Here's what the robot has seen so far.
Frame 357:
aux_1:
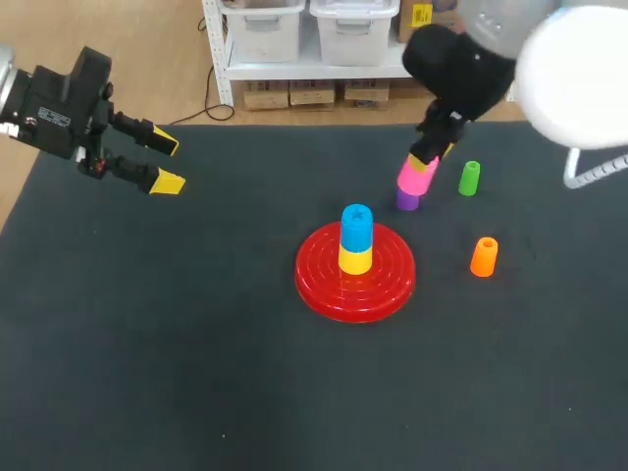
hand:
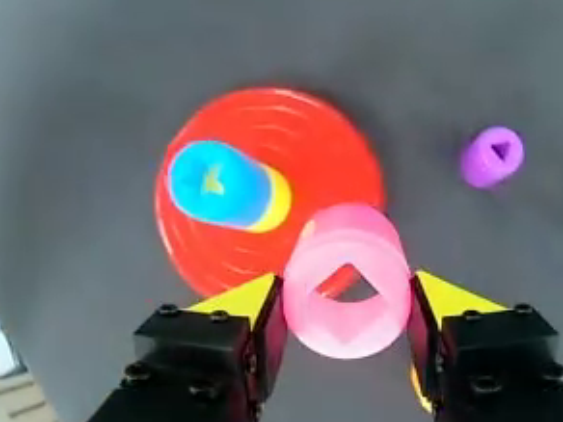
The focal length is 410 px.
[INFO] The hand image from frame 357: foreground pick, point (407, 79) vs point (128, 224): Point (407, 79).
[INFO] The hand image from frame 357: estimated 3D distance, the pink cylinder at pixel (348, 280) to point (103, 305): 9 in.
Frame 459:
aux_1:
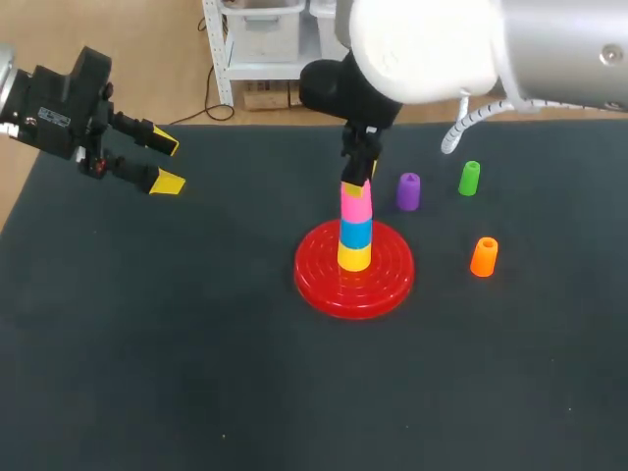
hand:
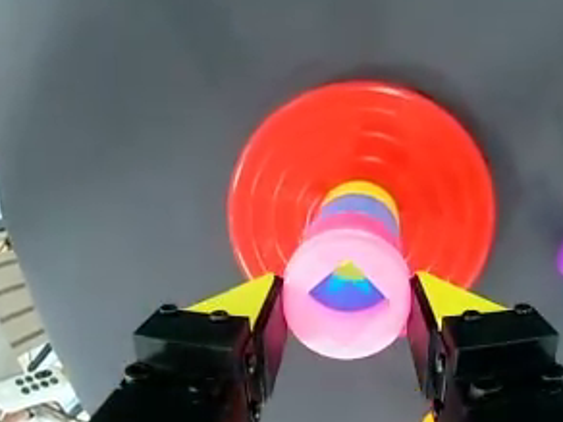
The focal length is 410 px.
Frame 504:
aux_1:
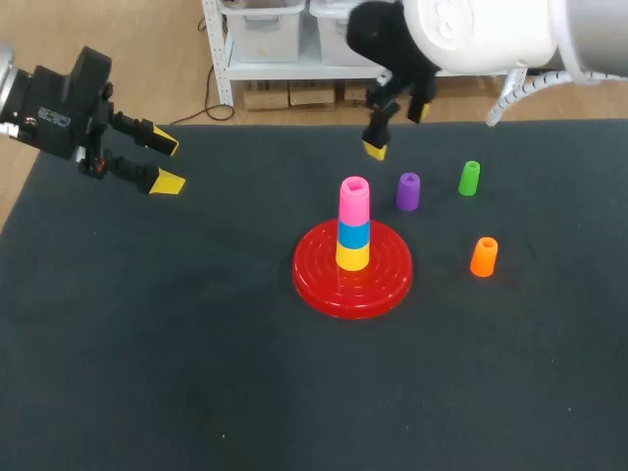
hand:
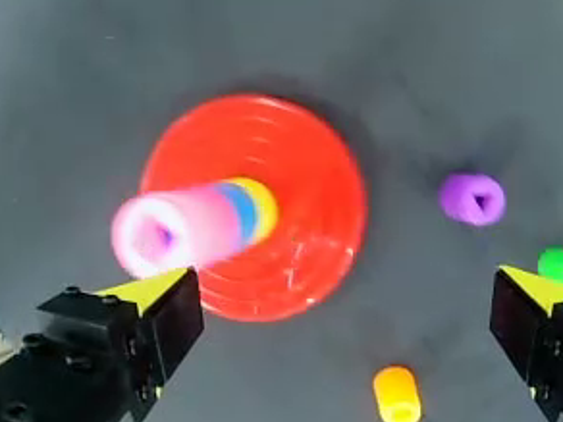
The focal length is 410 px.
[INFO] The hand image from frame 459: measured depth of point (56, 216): 13 in.
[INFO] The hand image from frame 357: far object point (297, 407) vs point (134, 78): Point (134, 78).
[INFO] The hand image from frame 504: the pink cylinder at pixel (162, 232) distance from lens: 6 in.
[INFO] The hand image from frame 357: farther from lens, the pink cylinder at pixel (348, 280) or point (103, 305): Point (103, 305).
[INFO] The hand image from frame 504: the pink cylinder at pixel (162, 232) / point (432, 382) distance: 10 in.
